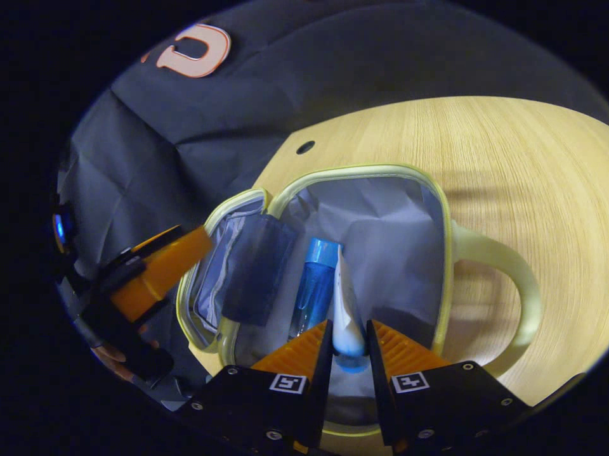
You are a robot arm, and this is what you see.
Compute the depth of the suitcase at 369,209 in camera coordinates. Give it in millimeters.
About 222 mm.
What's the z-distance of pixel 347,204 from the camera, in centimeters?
About 23.9 cm.
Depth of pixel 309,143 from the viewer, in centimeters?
About 45.2 cm.
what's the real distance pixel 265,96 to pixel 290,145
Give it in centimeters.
About 17.5 cm.
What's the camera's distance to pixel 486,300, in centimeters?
About 11.4 cm.
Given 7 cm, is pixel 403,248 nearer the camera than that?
No.
